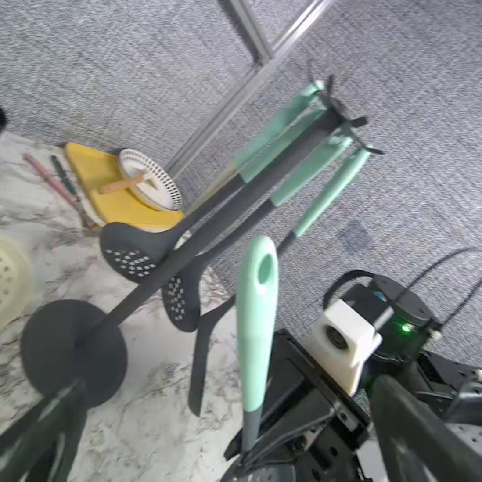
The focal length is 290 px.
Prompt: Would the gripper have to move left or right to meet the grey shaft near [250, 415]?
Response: right

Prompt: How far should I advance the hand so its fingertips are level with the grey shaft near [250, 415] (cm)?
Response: 4.8

